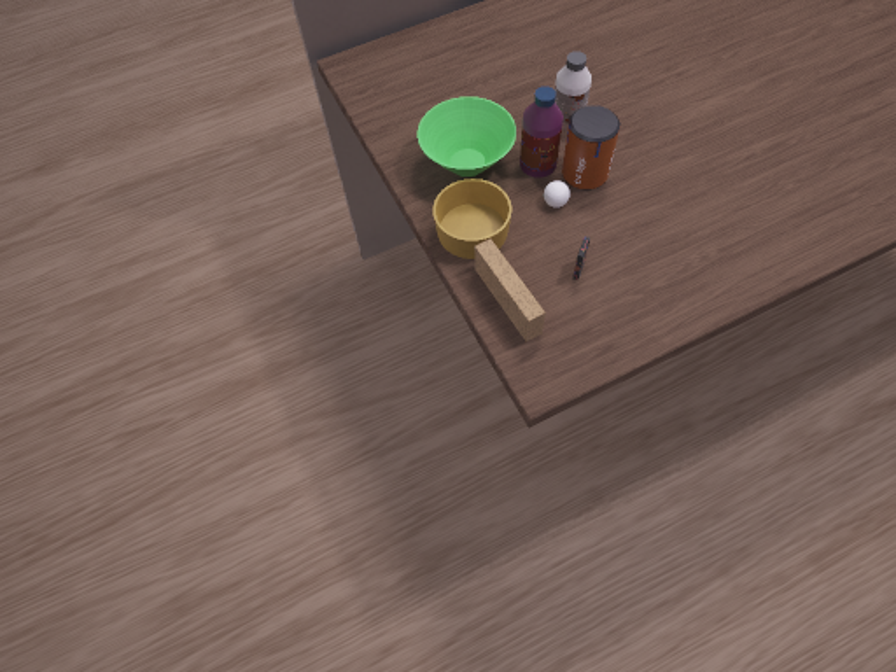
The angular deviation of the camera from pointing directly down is 29 deg.
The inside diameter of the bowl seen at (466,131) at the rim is 15 cm.
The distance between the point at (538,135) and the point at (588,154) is 8 cm.
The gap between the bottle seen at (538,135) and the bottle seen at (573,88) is 6 cm.
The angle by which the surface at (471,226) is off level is 0 deg.
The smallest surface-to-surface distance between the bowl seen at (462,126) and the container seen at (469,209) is 1 cm.
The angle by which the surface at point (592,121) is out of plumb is 90 deg.
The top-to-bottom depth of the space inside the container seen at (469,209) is 5 cm.
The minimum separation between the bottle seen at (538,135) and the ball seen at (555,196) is 4 cm.
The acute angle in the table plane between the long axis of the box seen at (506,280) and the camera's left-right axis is 61 deg.
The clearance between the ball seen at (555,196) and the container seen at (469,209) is 6 cm.
